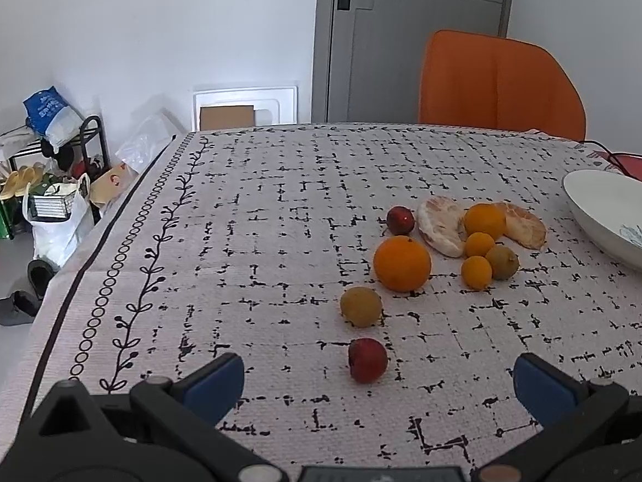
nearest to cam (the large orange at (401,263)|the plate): the large orange
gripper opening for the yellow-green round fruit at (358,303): 2.7 centimetres
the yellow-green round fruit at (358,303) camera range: 25.9 centimetres
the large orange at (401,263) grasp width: 4.1 centimetres
